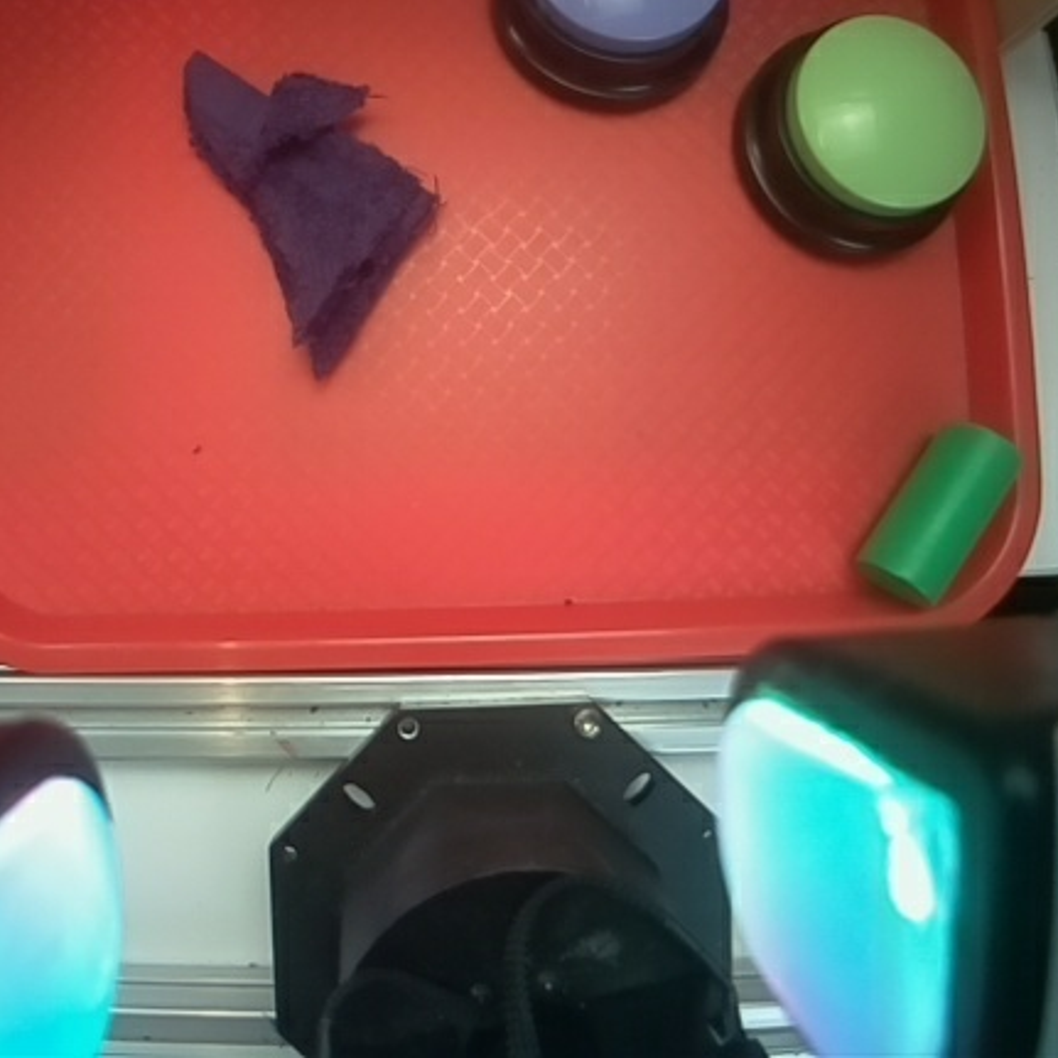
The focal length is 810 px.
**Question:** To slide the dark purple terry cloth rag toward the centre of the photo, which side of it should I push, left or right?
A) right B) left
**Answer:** B)

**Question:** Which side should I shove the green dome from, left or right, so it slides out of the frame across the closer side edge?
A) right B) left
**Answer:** B)

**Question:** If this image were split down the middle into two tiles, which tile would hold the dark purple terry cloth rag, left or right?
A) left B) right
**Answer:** A)

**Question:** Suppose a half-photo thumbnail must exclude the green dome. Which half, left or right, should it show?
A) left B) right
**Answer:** A)

